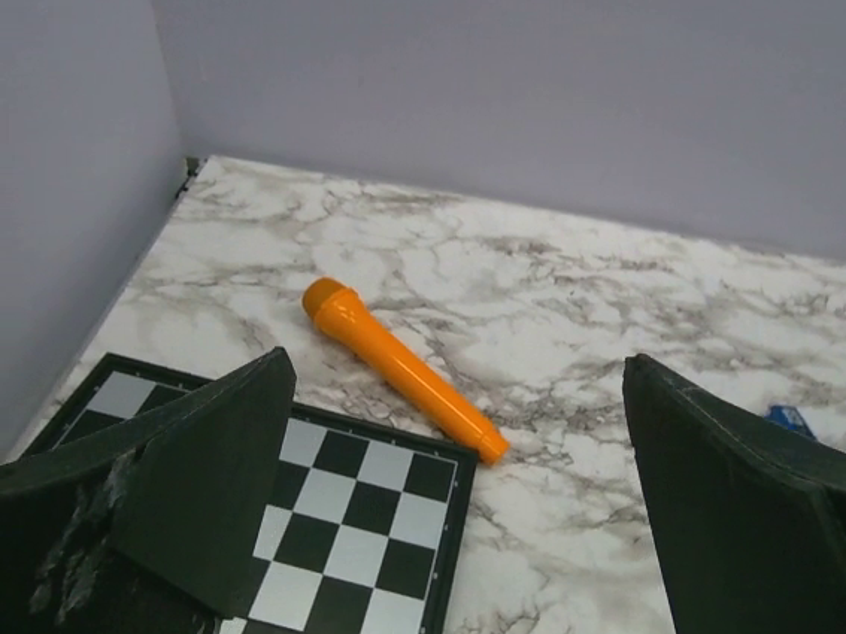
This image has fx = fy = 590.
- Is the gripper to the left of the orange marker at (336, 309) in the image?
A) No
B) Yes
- A
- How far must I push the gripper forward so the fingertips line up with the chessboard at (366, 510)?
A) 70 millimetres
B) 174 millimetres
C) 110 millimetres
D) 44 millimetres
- A
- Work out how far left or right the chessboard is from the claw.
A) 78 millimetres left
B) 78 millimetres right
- A
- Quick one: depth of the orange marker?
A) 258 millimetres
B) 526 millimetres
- B
